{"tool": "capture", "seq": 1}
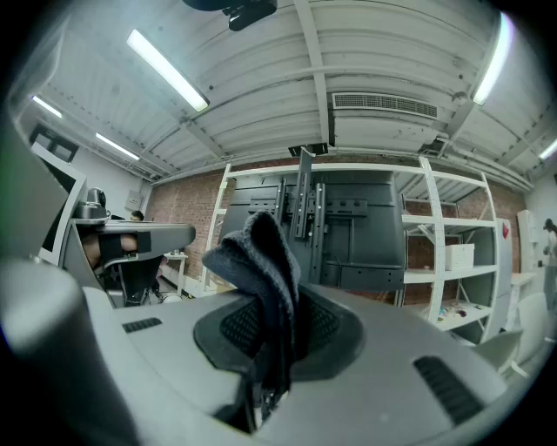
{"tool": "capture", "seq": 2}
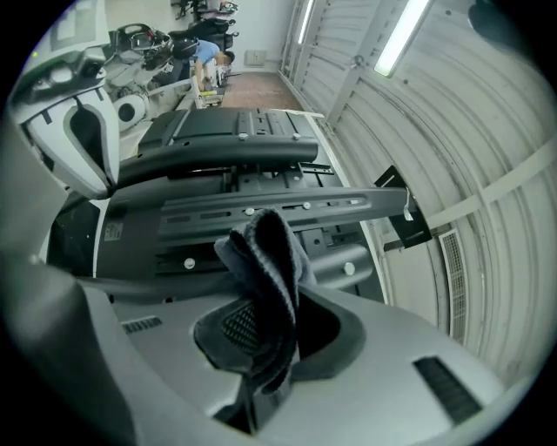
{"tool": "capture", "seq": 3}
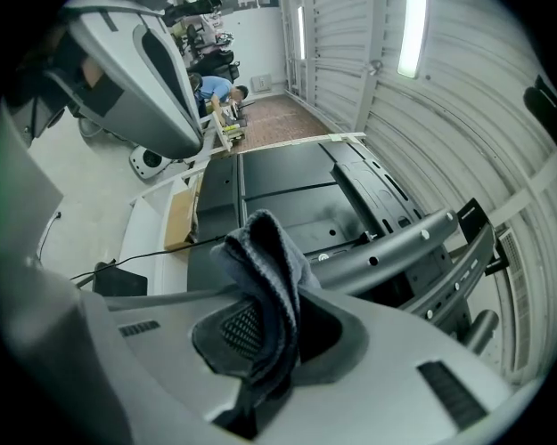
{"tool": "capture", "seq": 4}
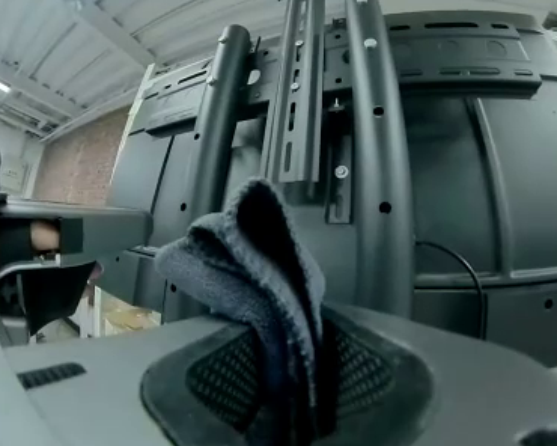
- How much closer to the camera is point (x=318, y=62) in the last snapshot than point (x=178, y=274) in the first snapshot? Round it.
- 1.9 m
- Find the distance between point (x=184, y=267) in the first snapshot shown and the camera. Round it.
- 2.2 m
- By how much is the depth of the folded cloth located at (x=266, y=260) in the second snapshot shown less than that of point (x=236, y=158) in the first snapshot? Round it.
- 2.1 m
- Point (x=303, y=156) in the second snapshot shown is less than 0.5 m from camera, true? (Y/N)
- Y
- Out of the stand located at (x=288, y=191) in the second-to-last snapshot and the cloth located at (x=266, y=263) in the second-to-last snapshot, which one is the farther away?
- the stand
